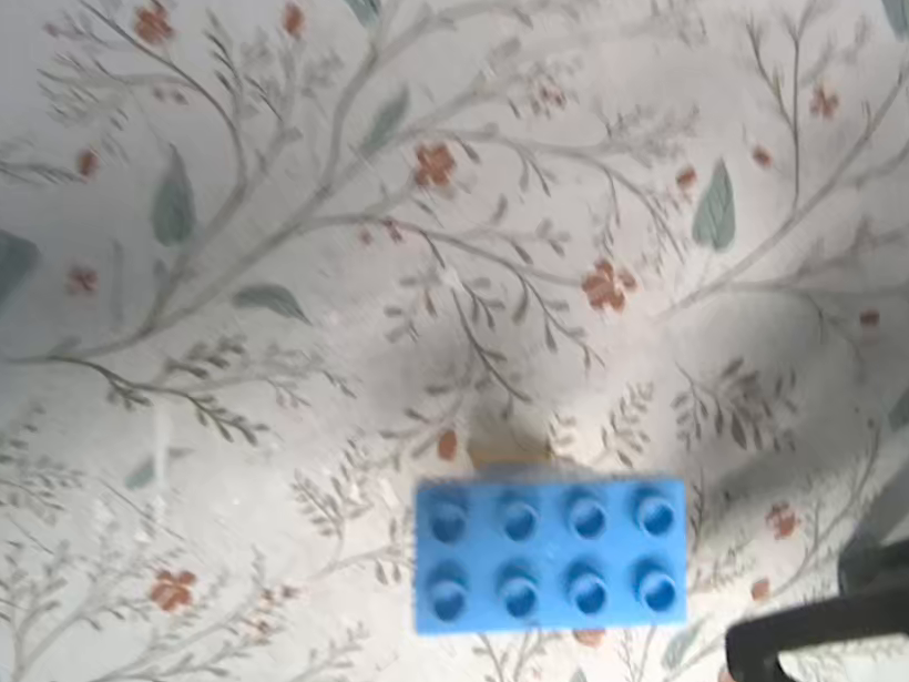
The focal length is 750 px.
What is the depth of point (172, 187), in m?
0.26
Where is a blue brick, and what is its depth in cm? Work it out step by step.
Location: (528, 553)
Opposite edges: (416, 558), (685, 554)
Apparent size = √((685 - 416)² + (558 - 554)²) = 269 px
Actual size ≈ 6.2 cm
Depth = focal length × actual size / apparent size = 750 × 6.2 / 269 = 17.3 cm
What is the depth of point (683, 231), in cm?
28.2
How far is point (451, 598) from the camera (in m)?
0.17
